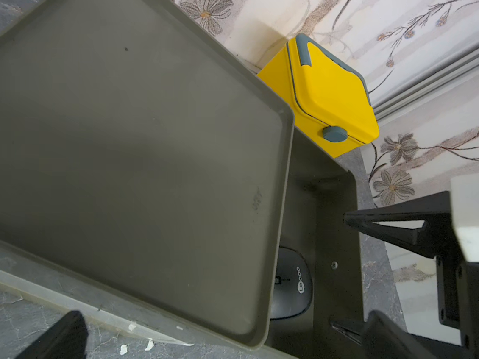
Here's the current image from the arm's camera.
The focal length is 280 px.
<question>The black mouse @ column 292, row 276 — left of the gripper or not?</question>
<answer>no</answer>
<question>Distance of the black mouse @ column 292, row 276 from the lens in millimetres? Number only.</question>
<answer>248</answer>
